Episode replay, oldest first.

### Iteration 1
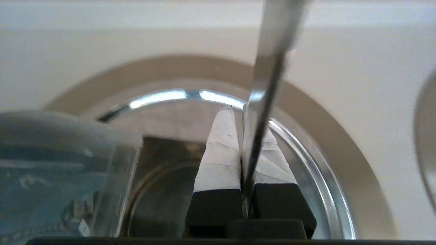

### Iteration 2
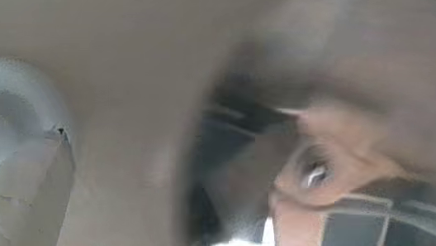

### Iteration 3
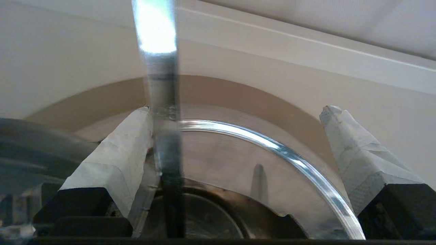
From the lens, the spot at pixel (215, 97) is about 176 mm away.
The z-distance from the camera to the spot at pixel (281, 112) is 185 mm.
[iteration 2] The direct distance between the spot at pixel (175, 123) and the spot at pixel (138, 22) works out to 42 mm.
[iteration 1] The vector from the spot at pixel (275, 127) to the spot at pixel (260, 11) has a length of 131 mm.
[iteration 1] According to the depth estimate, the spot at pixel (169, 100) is 200 mm from the camera.
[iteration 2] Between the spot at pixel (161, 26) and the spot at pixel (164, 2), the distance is 9 mm.
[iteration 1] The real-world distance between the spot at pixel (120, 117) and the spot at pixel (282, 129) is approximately 142 mm.
